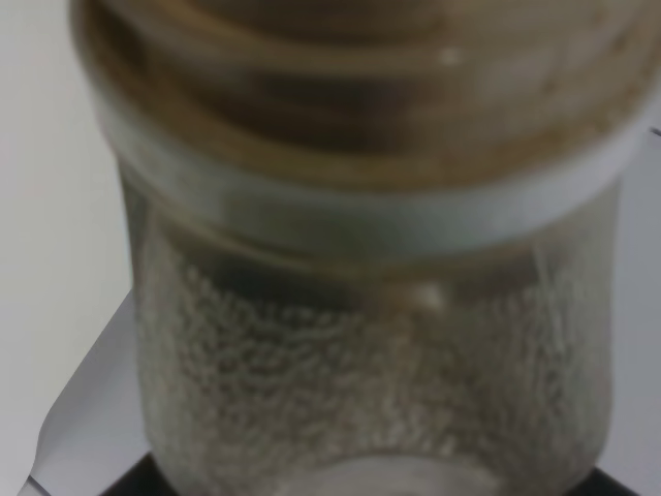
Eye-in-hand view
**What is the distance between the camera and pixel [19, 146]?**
Approximately 195 mm.

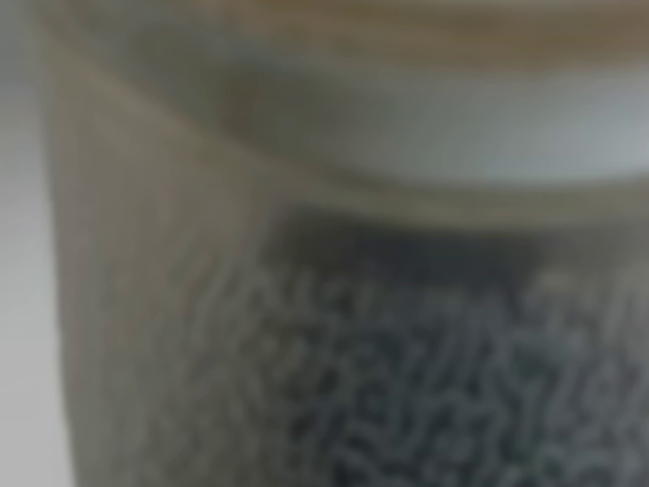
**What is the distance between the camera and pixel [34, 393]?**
Approximately 211 mm.

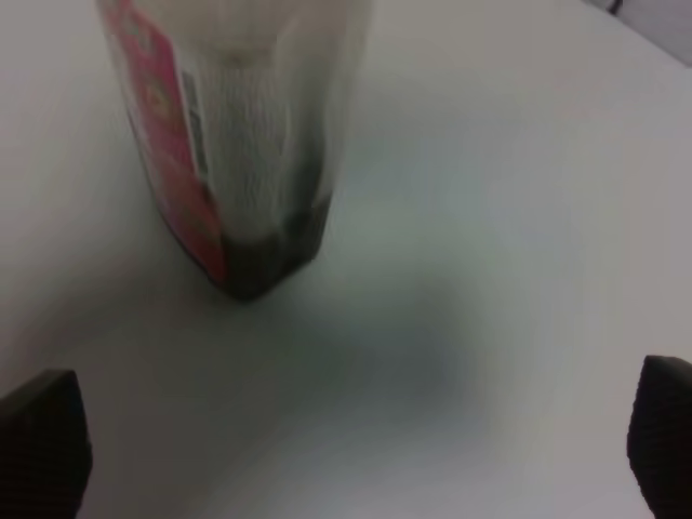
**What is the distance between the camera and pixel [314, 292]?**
Approximately 185 mm.

